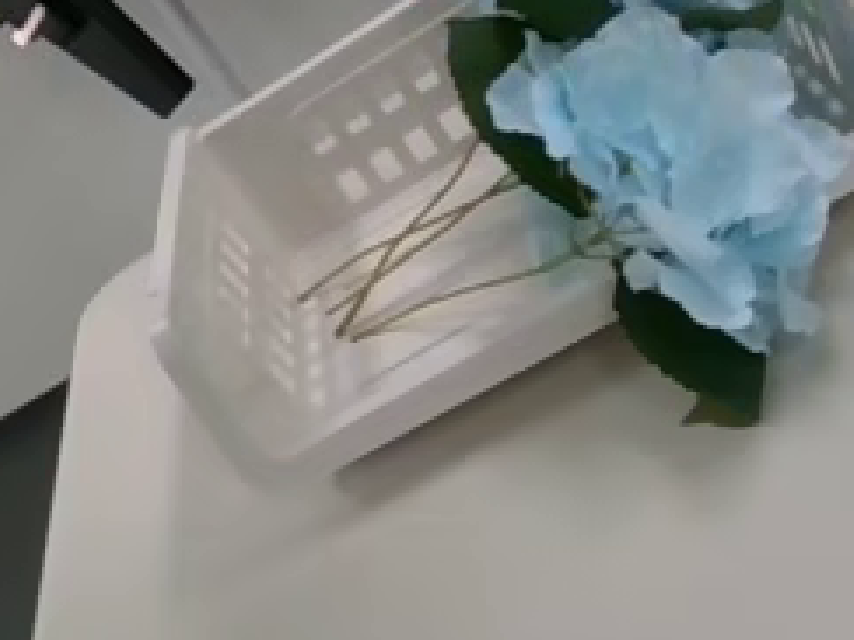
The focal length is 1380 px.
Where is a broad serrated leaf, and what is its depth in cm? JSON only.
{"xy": [722, 379], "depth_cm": 54.8}
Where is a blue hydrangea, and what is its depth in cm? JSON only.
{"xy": [715, 187], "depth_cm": 53.3}
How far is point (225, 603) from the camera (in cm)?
66.6
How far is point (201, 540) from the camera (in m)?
0.72
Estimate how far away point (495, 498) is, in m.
0.61
